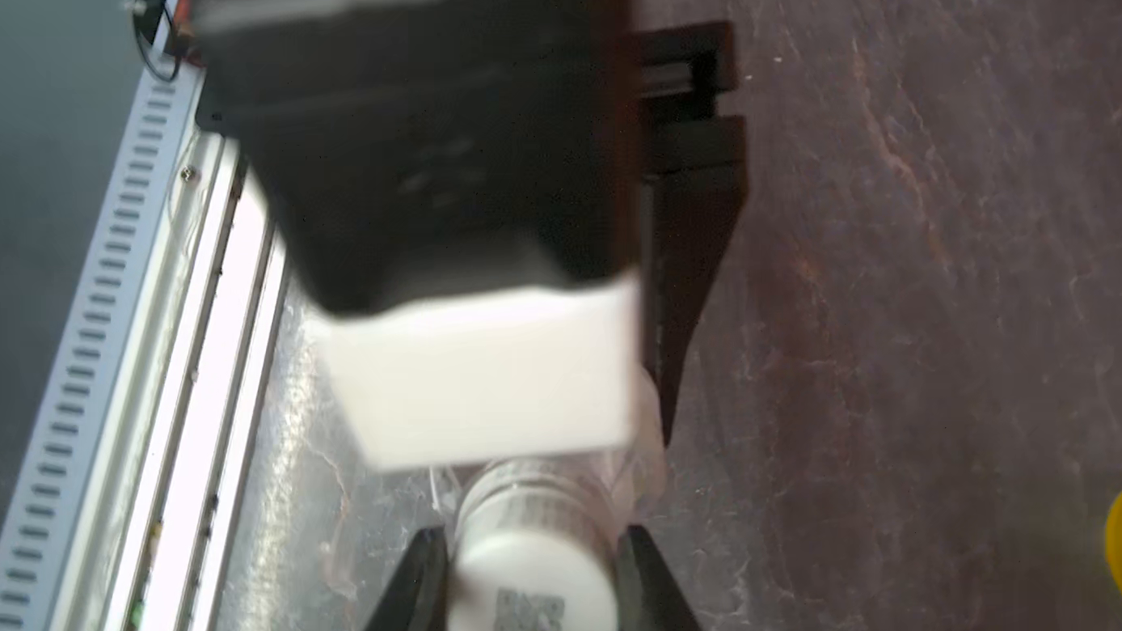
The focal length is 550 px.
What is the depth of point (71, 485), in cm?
33.3
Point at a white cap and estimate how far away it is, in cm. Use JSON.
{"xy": [534, 601], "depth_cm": 8.6}
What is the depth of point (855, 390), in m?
0.37
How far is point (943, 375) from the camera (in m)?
0.38
